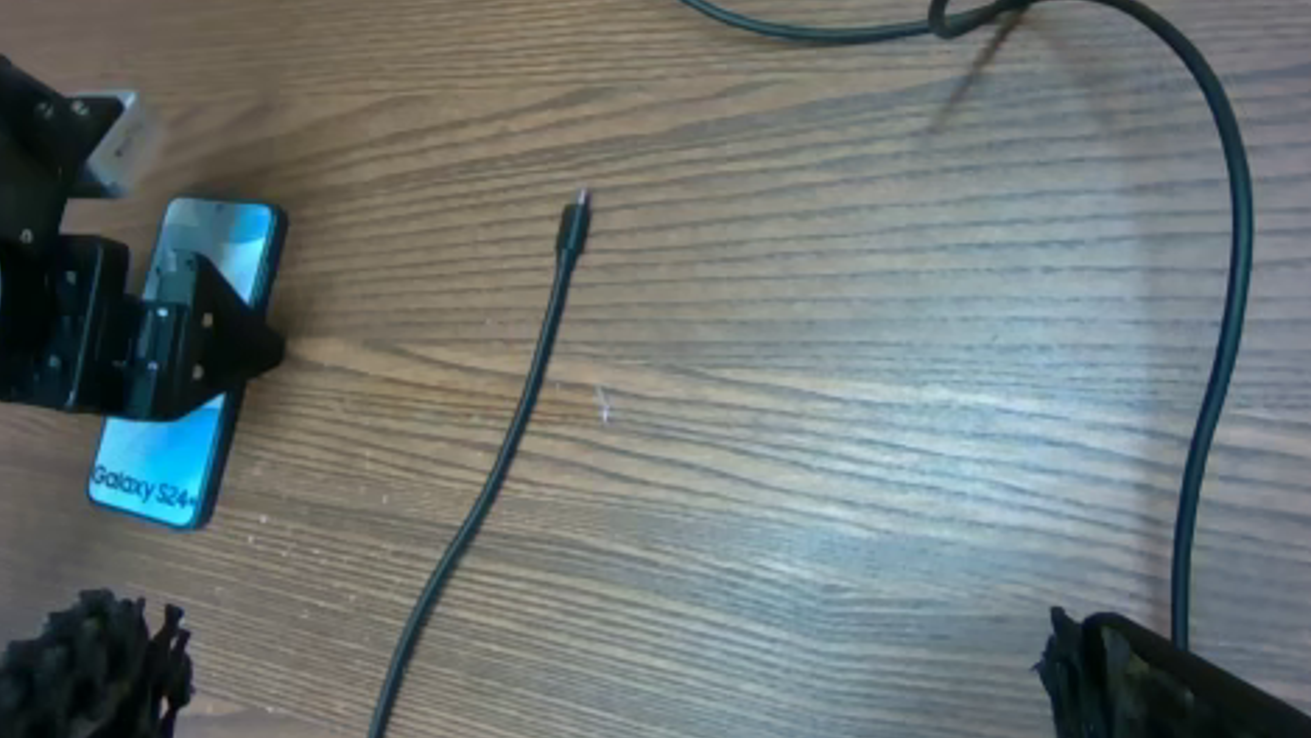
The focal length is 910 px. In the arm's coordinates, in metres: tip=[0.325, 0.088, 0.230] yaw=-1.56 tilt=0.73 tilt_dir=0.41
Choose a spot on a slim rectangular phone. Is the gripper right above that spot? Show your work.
Slim rectangular phone: at (163, 457)
Going straight down, the gripper lands at: (858, 572)
Error right in the picture ≈ -0.316 m
Error up in the picture ≈ 0.047 m
Picture right, in the arm's axes = (cos(yaw), sin(yaw)) = (cos(-1.56), sin(-1.56)) = (0.011, -1.000)
Picture up, in the arm's axes = (-sin(yaw), cos(yaw)) = (1.000, 0.011)
Move = error right · picture right + error up · picture up = -0.316 · (0.011, -1.000) + 0.047 · (1.000, 0.011) = (0.044, 0.317) m
Target = tip + move = (0.325, 0.088) + (0.044, 0.317) = (0.369, 0.405) m
Distance to move = √(0.044² + 0.317²) = 0.320 m
Lined up (within 0.02 m)? 0.320 ≥ 0.02, so no
